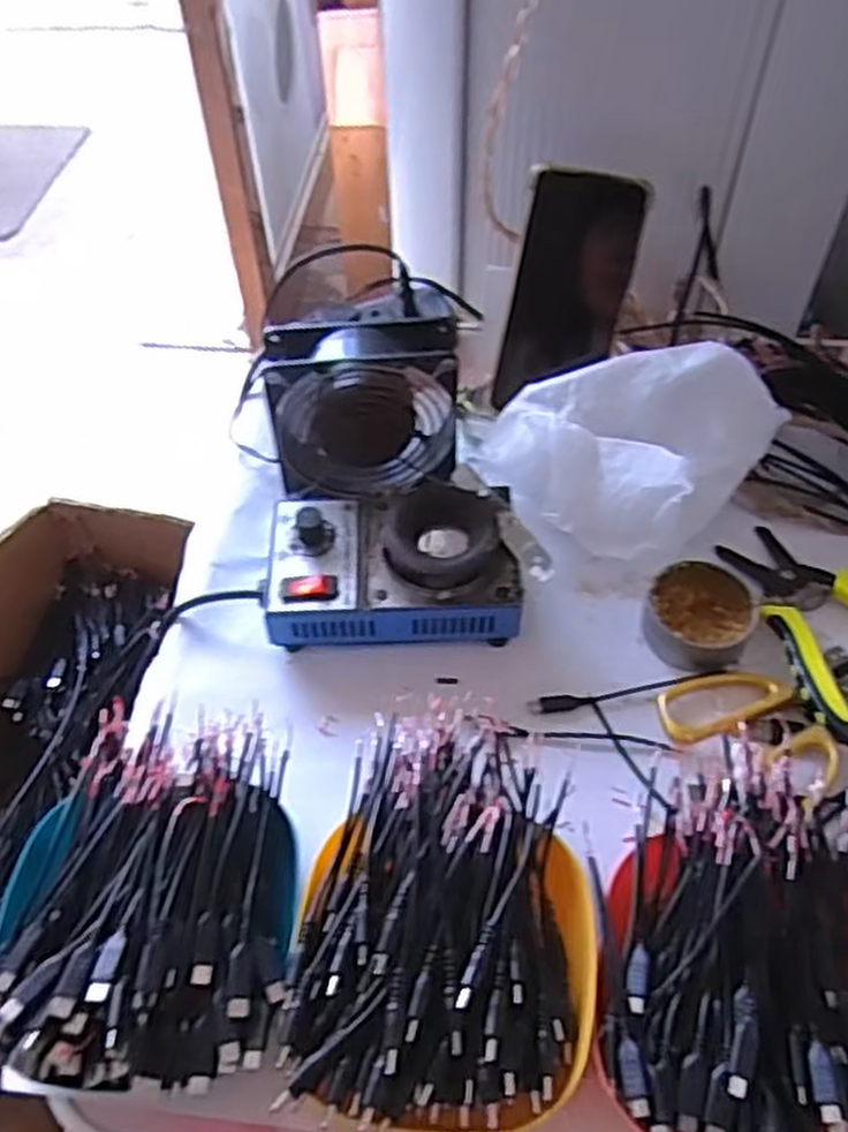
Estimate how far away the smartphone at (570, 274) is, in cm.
60.5
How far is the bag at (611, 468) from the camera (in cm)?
57.6
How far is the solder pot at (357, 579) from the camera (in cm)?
54.8
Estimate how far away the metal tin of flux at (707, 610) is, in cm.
54.2
